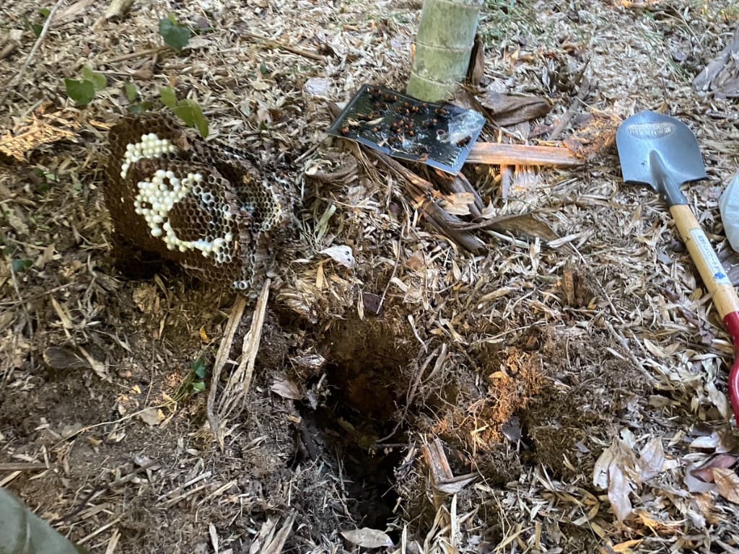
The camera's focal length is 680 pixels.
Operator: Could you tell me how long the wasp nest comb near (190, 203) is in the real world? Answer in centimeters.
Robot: 27cm
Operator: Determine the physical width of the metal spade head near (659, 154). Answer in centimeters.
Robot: 15cm
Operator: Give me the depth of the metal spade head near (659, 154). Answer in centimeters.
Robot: 108cm
